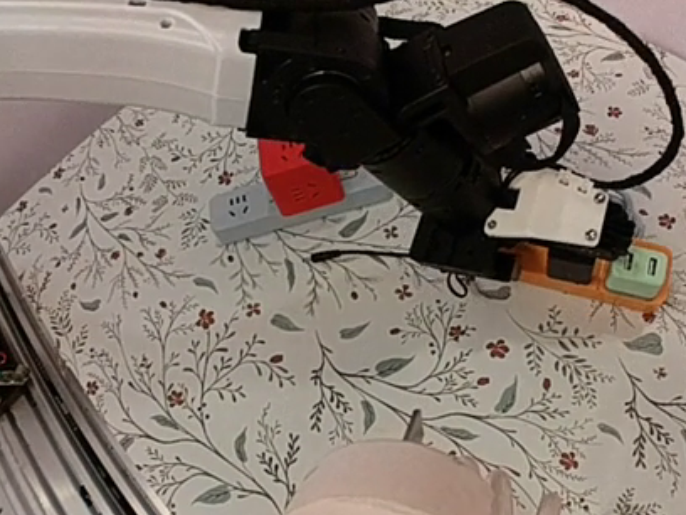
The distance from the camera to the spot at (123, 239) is 0.58 m.
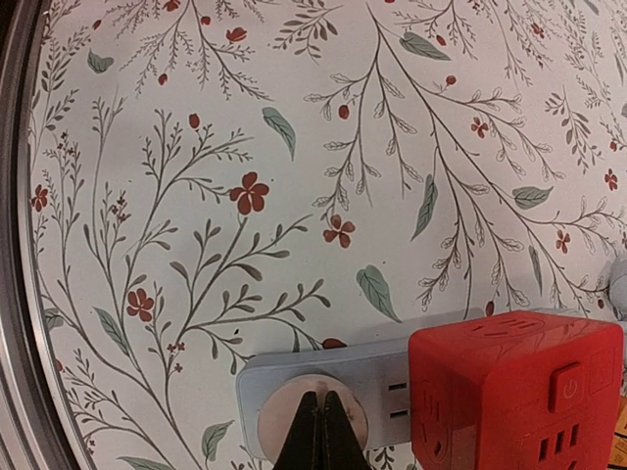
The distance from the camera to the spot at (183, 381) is 0.14 m.
